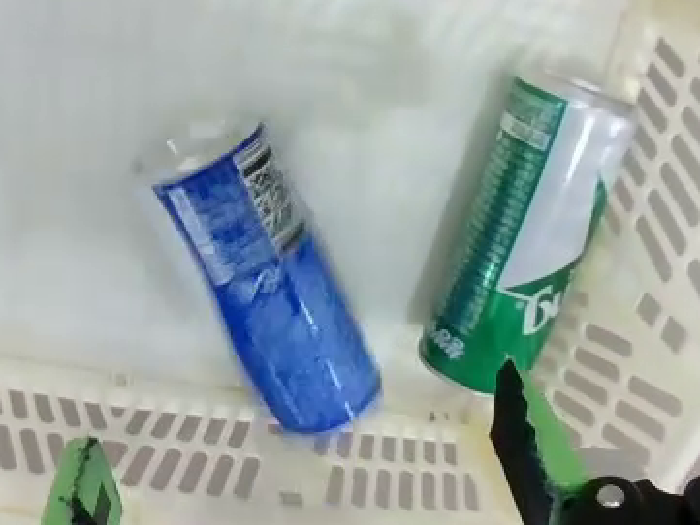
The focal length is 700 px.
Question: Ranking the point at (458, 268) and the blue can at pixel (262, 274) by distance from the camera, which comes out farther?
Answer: point at (458, 268)

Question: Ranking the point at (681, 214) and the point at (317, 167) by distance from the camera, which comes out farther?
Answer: point at (317, 167)

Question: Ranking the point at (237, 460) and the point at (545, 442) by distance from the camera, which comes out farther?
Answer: point at (237, 460)

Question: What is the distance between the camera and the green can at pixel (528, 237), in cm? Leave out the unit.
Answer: 26.8

